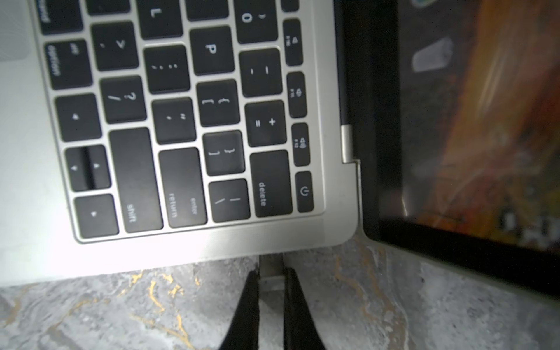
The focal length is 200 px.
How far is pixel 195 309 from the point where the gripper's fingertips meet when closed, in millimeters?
40

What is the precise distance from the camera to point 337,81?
0.081 meters

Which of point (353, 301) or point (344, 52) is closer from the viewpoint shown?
point (344, 52)

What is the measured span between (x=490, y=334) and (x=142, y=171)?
0.644ft

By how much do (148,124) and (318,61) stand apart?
72 millimetres

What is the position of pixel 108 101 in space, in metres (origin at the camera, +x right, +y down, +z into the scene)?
(-0.063, -0.025, 0.076)

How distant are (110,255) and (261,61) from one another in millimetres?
99

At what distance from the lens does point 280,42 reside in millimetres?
78

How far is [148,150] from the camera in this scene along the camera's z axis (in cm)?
7.9

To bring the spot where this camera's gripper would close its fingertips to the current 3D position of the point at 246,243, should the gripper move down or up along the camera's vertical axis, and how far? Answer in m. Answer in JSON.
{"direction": "up", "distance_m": 0.021}

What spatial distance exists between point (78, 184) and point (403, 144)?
12.7 centimetres

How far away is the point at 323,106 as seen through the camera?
82mm

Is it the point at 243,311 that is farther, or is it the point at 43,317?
the point at 43,317

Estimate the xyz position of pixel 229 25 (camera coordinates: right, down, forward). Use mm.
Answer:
(-17, -53, 76)

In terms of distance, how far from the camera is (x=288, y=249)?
0.291 ft

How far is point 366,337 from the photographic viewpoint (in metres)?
0.104

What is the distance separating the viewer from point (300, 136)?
83 millimetres

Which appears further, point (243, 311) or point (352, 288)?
point (352, 288)

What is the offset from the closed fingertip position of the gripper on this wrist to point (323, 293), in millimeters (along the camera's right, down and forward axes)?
(26, 8, 5)

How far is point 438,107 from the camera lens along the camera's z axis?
6.2 centimetres

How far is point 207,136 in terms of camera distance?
0.263 ft

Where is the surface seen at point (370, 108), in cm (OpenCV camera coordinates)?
(3.9, -2.4, 7.8)

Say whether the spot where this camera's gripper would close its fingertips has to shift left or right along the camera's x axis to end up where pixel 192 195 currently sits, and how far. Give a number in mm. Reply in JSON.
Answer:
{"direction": "left", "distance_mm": 34}

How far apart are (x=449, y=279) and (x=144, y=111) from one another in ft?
0.543
